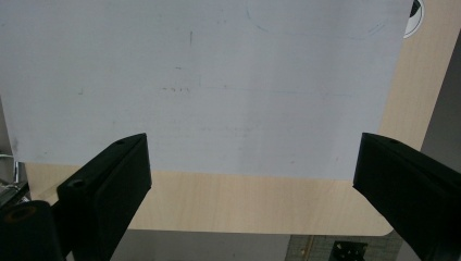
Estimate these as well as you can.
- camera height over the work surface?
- 33.1 centimeters
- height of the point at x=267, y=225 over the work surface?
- 0.0 centimeters
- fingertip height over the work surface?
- 22.7 centimeters
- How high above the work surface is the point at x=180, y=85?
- 2.2 centimeters
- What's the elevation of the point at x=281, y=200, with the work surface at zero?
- 0.0 centimeters
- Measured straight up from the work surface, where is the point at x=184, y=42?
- 2.4 centimeters
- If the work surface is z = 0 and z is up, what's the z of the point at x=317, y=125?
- 2.2 centimeters
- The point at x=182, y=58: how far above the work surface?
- 2.3 centimeters
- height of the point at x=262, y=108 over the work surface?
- 2.2 centimeters
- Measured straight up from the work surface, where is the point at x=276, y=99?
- 2.3 centimeters
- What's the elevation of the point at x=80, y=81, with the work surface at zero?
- 1.9 centimeters
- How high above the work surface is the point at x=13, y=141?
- 1.7 centimeters
